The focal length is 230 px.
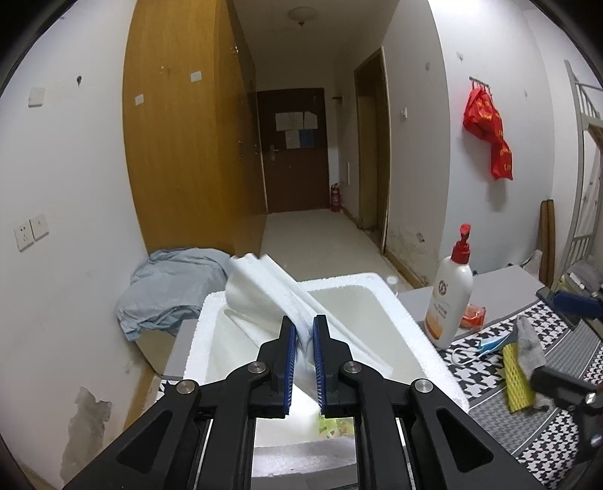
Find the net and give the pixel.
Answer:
[518, 377]

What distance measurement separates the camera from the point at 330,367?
0.081 m

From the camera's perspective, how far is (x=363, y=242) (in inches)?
99.91

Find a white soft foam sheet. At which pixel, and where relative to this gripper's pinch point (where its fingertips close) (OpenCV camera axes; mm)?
(264,283), offset (-21, -24, -7)

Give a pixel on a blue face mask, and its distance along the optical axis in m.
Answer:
(490,345), 0.269 m

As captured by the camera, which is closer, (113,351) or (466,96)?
(113,351)

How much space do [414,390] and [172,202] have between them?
1370 millimetres

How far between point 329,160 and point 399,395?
3809mm

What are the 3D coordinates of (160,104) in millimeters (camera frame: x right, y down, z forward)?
(-769, -849, 851)

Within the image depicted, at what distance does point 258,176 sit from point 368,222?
1570 millimetres

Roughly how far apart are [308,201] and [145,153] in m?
2.970

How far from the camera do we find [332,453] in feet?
0.286

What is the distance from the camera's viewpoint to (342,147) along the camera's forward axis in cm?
307.3

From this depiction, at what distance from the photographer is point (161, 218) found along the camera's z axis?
3.806 ft

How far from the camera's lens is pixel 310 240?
2687mm

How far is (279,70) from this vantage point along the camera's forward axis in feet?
8.806

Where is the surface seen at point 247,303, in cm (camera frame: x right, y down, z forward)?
(-3.1, 2.3, 12.4)

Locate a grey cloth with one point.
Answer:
[530,343]

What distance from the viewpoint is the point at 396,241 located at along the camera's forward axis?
1.953 m

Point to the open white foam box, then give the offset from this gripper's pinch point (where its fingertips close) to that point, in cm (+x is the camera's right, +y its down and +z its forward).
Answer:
(396, 313), offset (7.8, 0.8, 5.0)

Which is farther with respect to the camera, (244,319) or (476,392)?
(476,392)

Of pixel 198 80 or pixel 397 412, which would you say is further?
pixel 198 80
